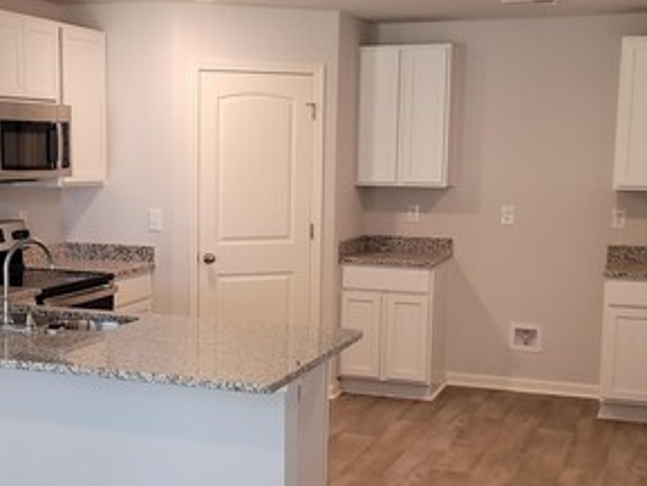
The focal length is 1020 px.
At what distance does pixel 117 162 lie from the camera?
5.81 meters

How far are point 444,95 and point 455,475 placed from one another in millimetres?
2539

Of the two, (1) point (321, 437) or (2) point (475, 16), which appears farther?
(2) point (475, 16)

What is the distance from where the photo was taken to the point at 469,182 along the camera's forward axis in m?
6.75

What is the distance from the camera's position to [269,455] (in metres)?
3.24

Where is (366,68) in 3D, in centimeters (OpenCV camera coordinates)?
(26, -110, 654)

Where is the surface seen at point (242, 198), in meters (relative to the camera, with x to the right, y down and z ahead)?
(-0.47, -0.26, 5.92)

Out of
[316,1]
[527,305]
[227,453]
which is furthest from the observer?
[527,305]

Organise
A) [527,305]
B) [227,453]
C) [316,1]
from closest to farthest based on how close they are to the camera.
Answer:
1. [227,453]
2. [316,1]
3. [527,305]

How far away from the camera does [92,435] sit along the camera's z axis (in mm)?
3413

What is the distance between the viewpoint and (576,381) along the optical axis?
6657 millimetres

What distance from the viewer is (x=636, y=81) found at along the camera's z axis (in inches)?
235

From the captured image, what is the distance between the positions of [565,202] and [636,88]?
887 mm

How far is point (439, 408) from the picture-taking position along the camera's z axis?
244 inches

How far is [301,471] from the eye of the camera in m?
3.51

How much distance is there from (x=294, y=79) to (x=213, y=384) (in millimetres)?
3351

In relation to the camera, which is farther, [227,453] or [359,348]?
[359,348]

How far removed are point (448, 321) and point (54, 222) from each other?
269 cm

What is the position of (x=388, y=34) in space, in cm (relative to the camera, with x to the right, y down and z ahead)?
(41, -136, 678)

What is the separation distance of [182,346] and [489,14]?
12.0ft

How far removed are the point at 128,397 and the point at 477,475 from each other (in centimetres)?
220

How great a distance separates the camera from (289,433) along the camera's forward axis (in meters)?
3.27
